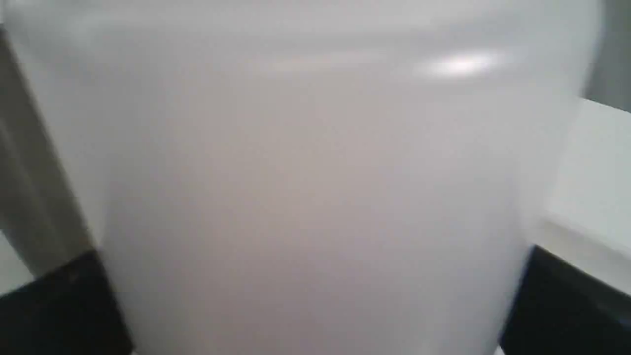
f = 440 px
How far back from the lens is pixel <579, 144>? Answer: approximately 316 mm
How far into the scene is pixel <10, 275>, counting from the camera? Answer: approximately 188 mm
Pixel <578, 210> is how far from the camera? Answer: approximately 253 mm
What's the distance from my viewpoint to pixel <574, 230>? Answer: approximately 239 mm
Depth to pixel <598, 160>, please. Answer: approximately 298 mm
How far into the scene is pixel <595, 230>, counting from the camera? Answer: approximately 240 mm
